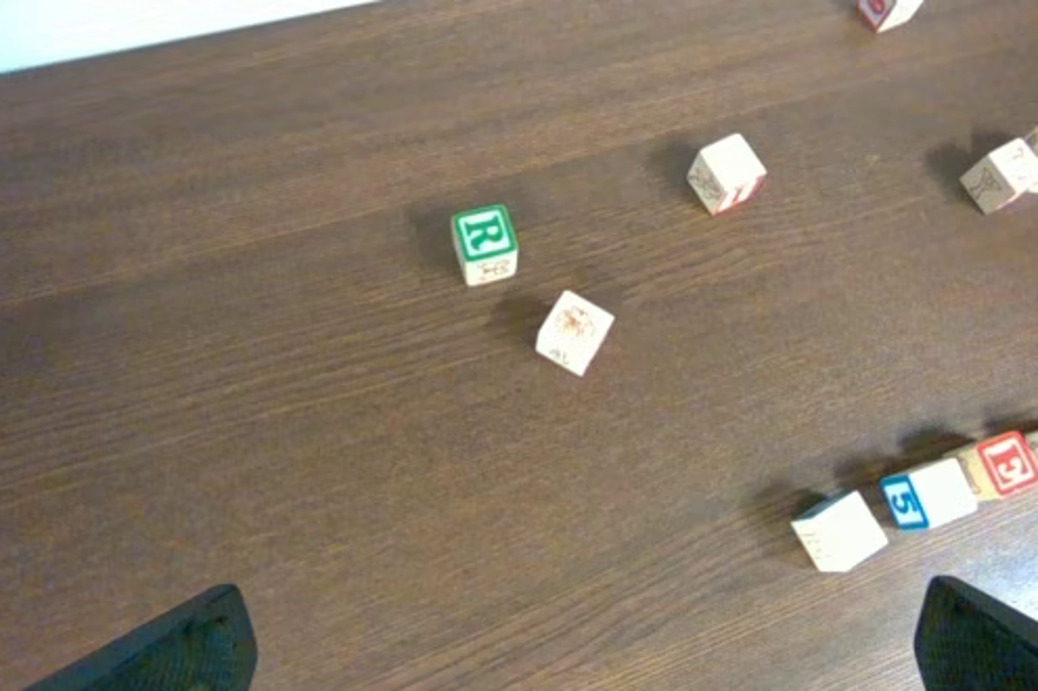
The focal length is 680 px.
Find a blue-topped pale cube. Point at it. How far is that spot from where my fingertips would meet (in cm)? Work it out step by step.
Where the fingertips would meet: pixel (583, 618), depth ~ 9.5 cm
Blue-topped pale cube: pixel (930, 495), depth ~ 35.7 cm
Forward = object depth - fingertip depth = 35.7 - 9.5 = 26.2 cm
Right of the fingertips ~ 18.0 cm
Down from the fingertips ~ 2.8 cm
Distance = sqrt(forward**2 + right**2 + down**2) = sqrt(26.2**2 + 18.0**2 + 2.8**2) = 31.9 cm
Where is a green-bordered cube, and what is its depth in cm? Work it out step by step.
Position in the image: (484, 229)
Opposite edges: (477, 208), (495, 279)
Span in the image = sqrt((495 - 477)**2 + (279 - 208)**2) = 73 px
Real span ~ 4.0 cm
Depth = focal length * real span / span in the image = 680 * 4.0 / 73 = 37.3 cm
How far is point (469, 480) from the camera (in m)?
0.36
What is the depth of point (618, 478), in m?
0.37
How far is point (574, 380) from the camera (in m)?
0.38
